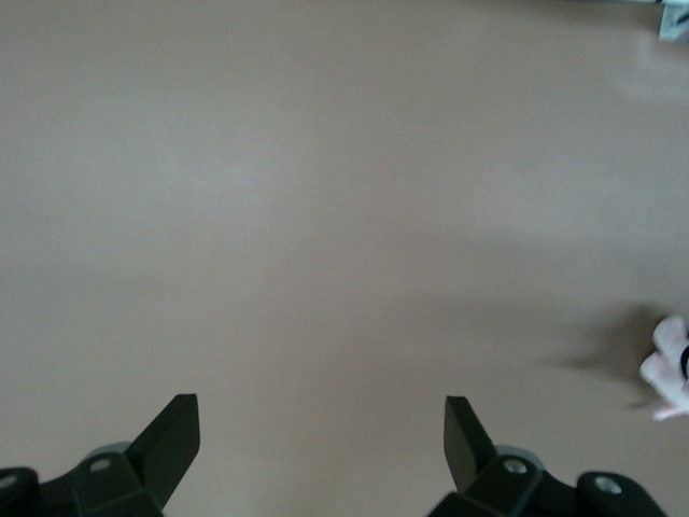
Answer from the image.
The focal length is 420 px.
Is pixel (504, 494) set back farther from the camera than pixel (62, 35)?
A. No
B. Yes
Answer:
A.
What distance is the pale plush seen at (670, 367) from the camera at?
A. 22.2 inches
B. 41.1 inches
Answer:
A.
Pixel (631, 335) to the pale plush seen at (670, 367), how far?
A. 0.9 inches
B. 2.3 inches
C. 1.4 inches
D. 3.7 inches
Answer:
B.
